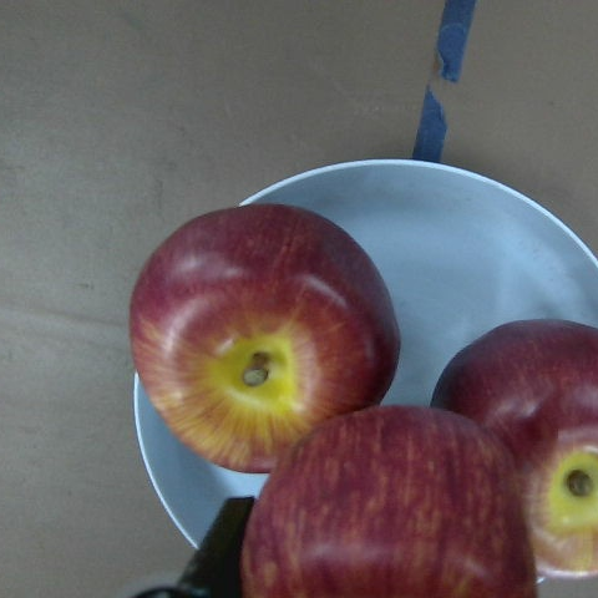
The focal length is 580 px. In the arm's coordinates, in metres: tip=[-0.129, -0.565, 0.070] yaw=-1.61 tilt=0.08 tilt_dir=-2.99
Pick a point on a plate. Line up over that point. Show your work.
Plate: at (471, 256)
Where the gripper would land: (414, 414)
Offset right in the picture ≈ 0.021 m
Offset up in the picture ≈ 0.064 m
Picture right, in the arm's axes = (cos(yaw), sin(yaw)) = (cos(-1.61), sin(-1.61)) = (-0.039, -0.999)
Picture up, in the arm's axes = (-sin(yaw), cos(yaw)) = (0.999, -0.039)
Move = offset right · picture right + offset up · picture up = 0.021 · (-0.039, -0.999) + 0.064 · (0.999, -0.039) = (0.063, -0.023) m
Goal = tip + move = (-0.129, -0.565) + (0.063, -0.023) = (-0.066, -0.588) m
Length of the move = √(0.063² + (-0.023)²) = 0.067 m
Lined up before the move (within 0.02 m)? 0.067 ≥ 0.02, so no
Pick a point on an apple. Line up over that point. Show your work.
Apple: at (265, 335)
Where the gripper would land: (414, 414)
Offset right in the picture ≈ -0.042 m
Offset up in the picture ≈ 0.050 m
Picture right, in the arm's axes = (cos(yaw), sin(yaw)) = (cos(-1.61), sin(-1.61)) = (-0.039, -0.999)
Picture up, in the arm's axes = (-sin(yaw), cos(yaw)) = (0.999, -0.039)
Move = offset right · picture right + offset up · picture up = -0.042 · (-0.039, -0.999) + 0.050 · (0.999, -0.039) = (0.052, 0.040) m
Goal = tip + move = (-0.129, -0.565) + (0.052, 0.040) = (-0.077, -0.525) m
Length of the move = √(0.052² + 0.040²) = 0.066 m
Lined up before the move (within 0.02 m)? 0.066 ≥ 0.02, so no
